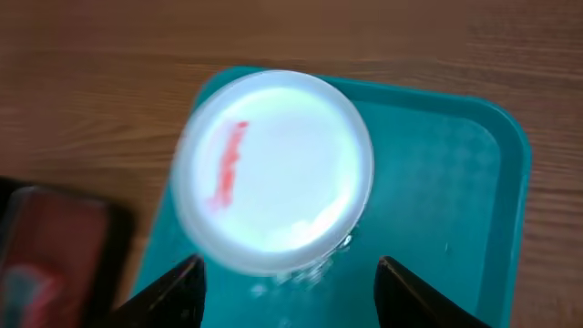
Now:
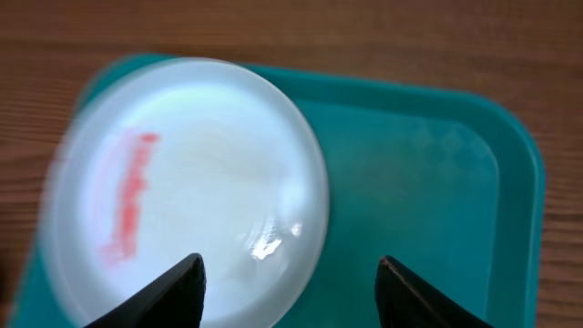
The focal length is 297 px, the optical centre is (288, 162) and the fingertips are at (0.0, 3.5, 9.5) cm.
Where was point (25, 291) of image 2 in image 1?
[156, 226]
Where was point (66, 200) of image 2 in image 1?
[185, 165]
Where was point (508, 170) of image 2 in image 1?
[506, 154]
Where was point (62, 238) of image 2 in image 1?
[182, 191]
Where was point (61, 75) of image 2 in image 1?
[183, 79]
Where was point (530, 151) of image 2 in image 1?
[522, 141]
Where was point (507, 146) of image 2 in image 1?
[505, 136]
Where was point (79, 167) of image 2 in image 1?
[195, 142]
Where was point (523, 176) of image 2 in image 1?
[516, 158]
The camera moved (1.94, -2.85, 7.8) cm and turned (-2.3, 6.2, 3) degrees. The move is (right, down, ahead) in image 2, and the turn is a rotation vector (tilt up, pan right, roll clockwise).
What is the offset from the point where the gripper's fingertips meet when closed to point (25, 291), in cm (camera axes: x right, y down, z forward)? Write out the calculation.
Match in image 1: (156, 226)
Lens distortion: small
With the camera's turn undone = (156, 226) rotated by (2.3, -6.2, -3) degrees = (120, 225)
Shift in x = 120 - 25 = 95 px
Pixels from centre = 120 - 288 = -168 px
Depth = (focal length · move right - pixels from centre · move ahead) / shift = (297 · 1.94 - (-168) · 7.8) / 95 = (576.18 - (-1310.4)) / 95 = 1886.58 / 95 = 19.9 cm
Right of the camera ≈ -17.8 cm
Down from the camera ≈ 8.7 cm
Offset = (right, down, depth) - fingertips = (-17.8, 8.7, 19.9) - (0.0, 3.5, 9.5) = (-17.8, 5.2, 10.4) cm
Would closing now pinch that exact spot? no
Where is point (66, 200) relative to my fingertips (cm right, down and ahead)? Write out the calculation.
Match in image 1: (185, 165)
Lens distortion: small
With the camera's turn undone = (185, 165) rotated by (2.3, -6.2, -3) degrees = (147, 159)
Shift in x = 147 - 66 = 81 px
Pixels from centre = 147 - 288 = -141 px
Depth = (focal length · move right - pixels from centre · move ahead) / shift = (297 · 1.94 - (-141) · 7.8) / 81 = (576.18 - (-1099.8)) / 81 = 1675.98 / 81 = 20.7 cm
Right of the camera ≈ -15.7 cm
Down from the camera ≈ 2.7 cm
Offset = (right, down, depth) - fingertips = (-15.7, 2.7, 20.7) - (0.0, 3.5, 9.5) = (-15.7, -0.8, 11.2) cm
Would closing now pinch that exact spot? no
